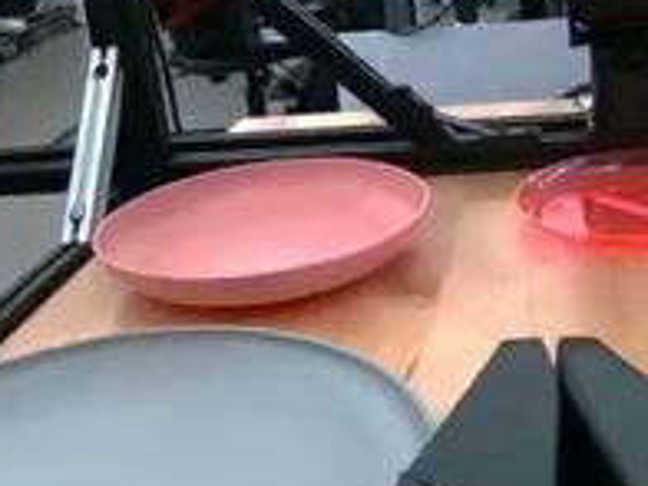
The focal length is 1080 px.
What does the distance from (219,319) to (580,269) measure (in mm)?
202

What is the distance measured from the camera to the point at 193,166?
2.790 feet

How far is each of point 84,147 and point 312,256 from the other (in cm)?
22.3

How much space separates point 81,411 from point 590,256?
29.3 centimetres

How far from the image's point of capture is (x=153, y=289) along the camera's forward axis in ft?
2.02

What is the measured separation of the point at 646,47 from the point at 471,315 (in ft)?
0.90

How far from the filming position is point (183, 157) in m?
0.86

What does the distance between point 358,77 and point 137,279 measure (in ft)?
0.84

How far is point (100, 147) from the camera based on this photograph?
0.79 meters

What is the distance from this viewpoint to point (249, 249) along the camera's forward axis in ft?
2.23

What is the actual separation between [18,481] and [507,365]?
398mm

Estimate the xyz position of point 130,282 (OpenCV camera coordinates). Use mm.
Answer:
(-108, 22, 630)

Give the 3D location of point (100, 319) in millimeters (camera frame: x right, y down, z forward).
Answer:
(-125, 43, 627)

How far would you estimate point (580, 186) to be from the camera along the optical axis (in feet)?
2.27

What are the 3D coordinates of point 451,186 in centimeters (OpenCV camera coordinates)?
(9.2, -4.0, 75.9)

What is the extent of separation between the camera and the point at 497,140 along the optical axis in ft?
2.53

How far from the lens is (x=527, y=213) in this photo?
666 mm

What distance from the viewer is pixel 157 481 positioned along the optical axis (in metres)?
0.44
